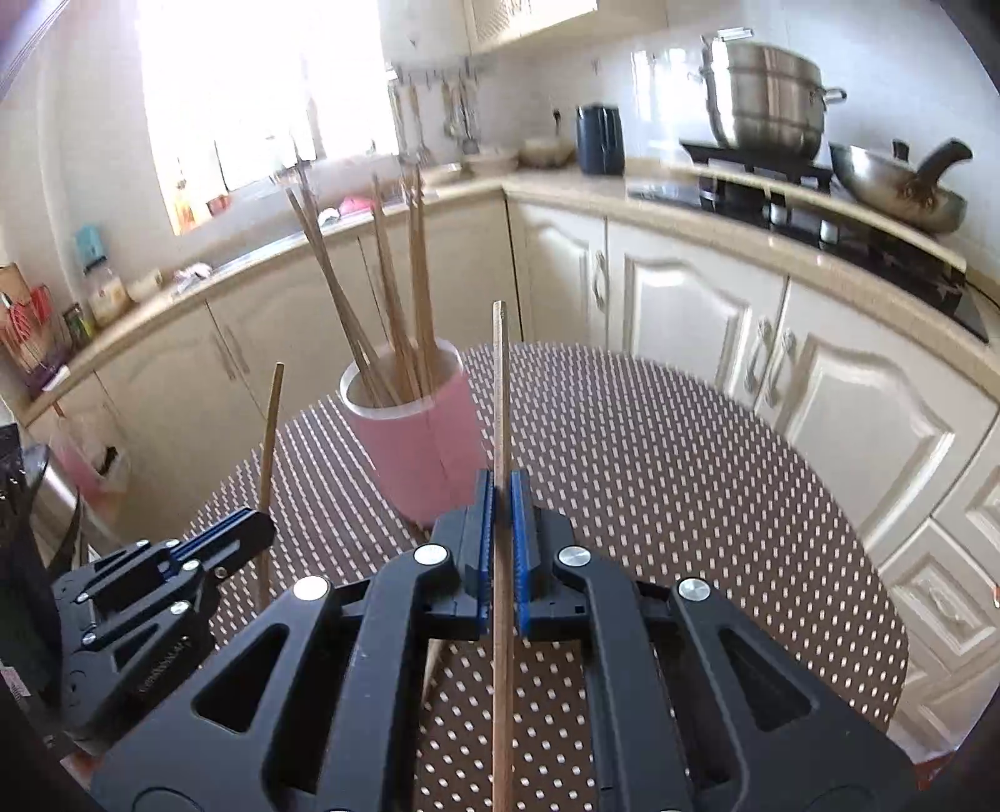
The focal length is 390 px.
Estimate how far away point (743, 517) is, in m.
0.234
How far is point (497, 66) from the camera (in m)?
1.240
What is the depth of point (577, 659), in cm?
18.1
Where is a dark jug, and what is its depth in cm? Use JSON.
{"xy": [599, 125], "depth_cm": 91.0}
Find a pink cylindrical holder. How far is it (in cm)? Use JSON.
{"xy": [425, 452], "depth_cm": 22.7}
